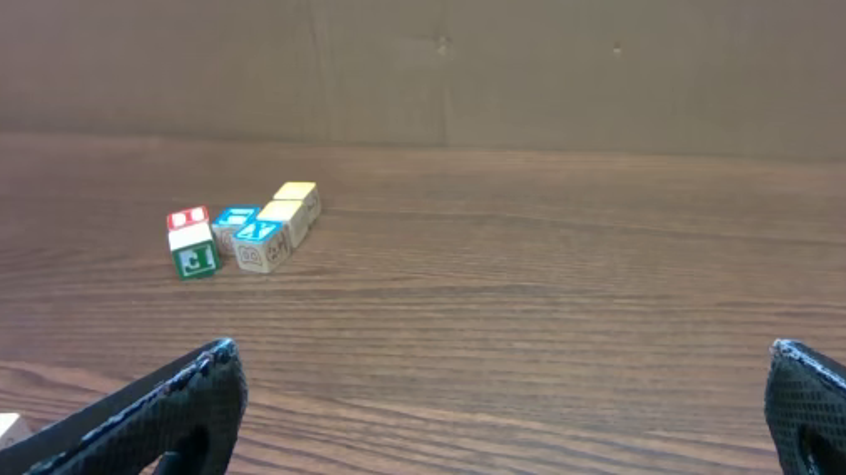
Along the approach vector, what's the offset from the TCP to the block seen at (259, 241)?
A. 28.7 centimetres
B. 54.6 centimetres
A
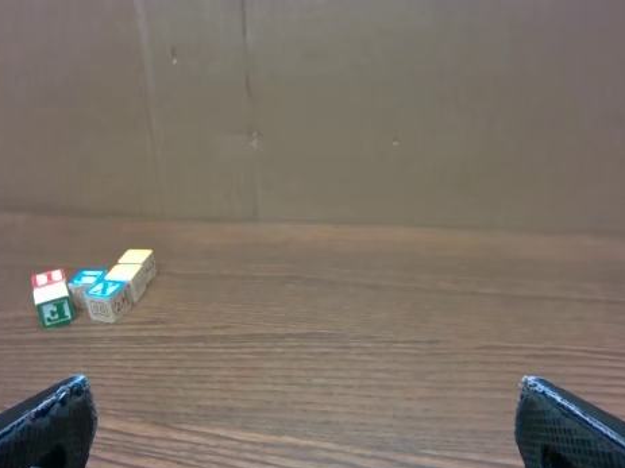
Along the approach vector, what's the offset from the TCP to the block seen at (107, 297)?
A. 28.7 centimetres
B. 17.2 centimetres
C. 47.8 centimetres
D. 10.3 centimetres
A
